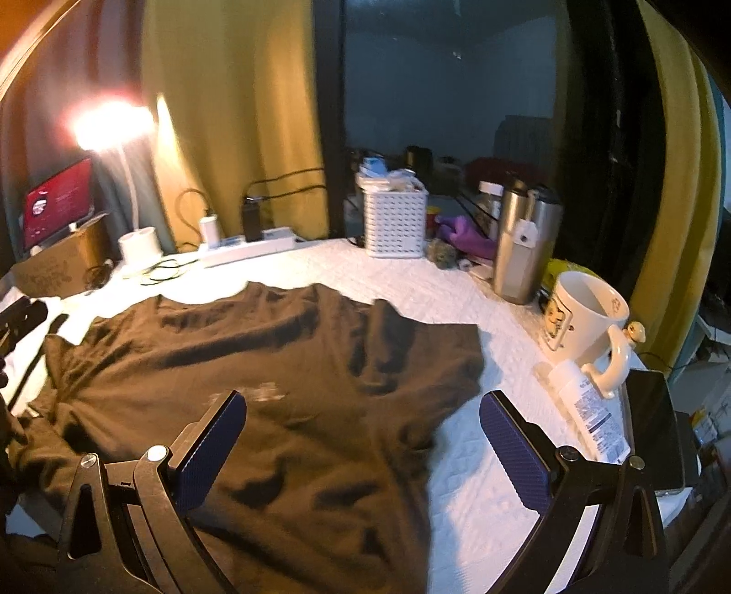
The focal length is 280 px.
1. Tell me the distance from the viewpoint to the mug at (x=584, y=329). Report lengths in centimetres.
about 21.6 cm
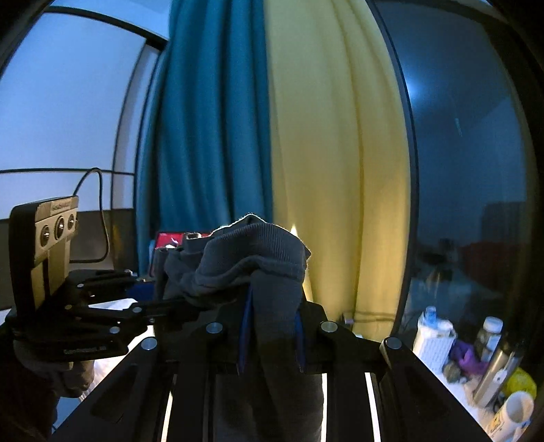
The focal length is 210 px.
2. Tell me the distance from the viewpoint to the point at (x=204, y=171). Report lengths in centimetres.
about 70.2 cm
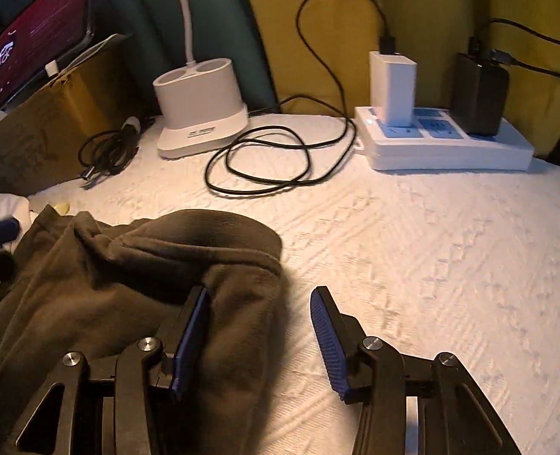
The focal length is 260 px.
3. Tell me the distance from the viewpoint to the bare white bedspread at (x=433, y=276). Report lengths in centimetres.
about 13.3 cm
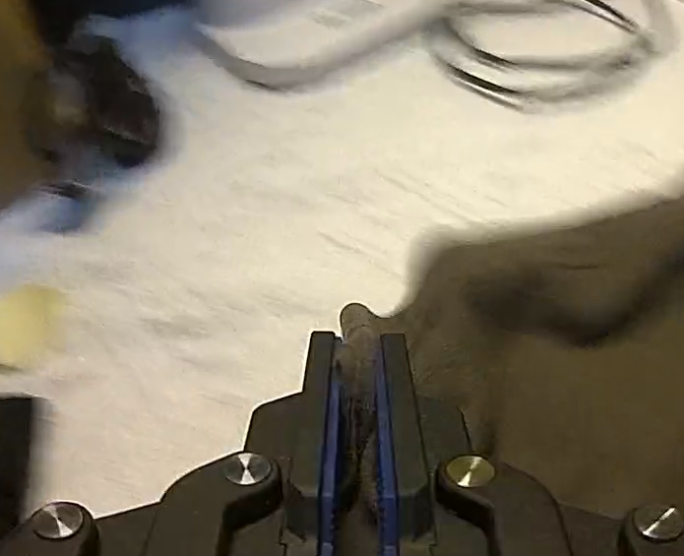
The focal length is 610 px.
4. Tell me the distance from the viewpoint to the point at (x=323, y=119). Report lengths in centimetres.
about 21.9 cm
